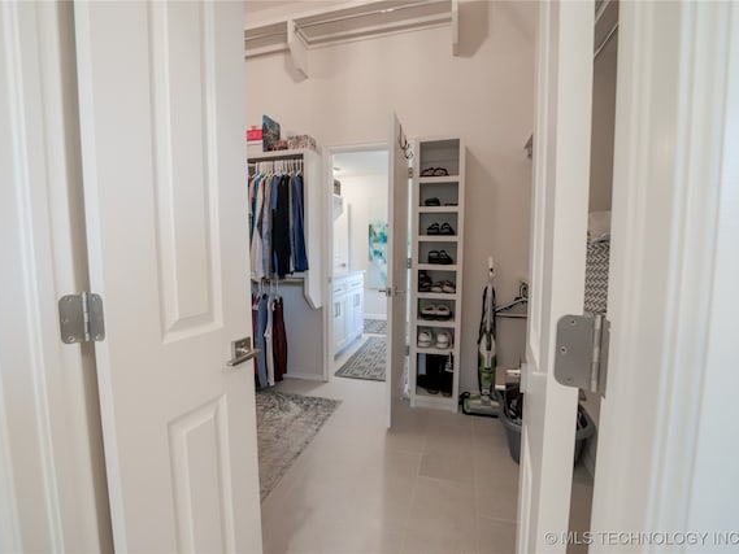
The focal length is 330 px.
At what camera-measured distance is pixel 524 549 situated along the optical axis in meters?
0.67

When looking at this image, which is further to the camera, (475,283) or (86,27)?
(475,283)

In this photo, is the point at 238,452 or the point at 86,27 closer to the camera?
the point at 86,27

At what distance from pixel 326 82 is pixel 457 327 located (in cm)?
226

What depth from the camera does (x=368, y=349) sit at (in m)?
3.88

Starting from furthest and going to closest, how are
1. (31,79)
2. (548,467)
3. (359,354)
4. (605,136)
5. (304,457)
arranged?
(359,354) > (304,457) > (605,136) > (31,79) > (548,467)

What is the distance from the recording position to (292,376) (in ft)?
10.1

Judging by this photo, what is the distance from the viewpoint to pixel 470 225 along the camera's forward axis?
252cm

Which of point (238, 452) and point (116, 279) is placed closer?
point (116, 279)

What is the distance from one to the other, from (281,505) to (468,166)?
2444 millimetres

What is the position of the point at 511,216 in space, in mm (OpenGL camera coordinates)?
(1054, 454, -2435)

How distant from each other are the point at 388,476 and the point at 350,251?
400 centimetres

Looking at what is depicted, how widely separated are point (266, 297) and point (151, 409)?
2104 millimetres

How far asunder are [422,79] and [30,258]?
2.62 m

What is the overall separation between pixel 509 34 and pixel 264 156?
2.04 m

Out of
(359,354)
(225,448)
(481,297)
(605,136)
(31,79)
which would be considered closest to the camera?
(31,79)

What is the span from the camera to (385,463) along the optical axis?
73.5 inches

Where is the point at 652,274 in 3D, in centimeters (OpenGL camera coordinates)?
(28, 0, -32)

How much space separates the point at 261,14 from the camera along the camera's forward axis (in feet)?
8.69

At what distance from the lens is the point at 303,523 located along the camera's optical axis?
1464 millimetres

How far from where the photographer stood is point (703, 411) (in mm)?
297

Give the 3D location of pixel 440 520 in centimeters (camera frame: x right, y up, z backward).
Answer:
(33, -112, -149)

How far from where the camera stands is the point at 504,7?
2284 millimetres
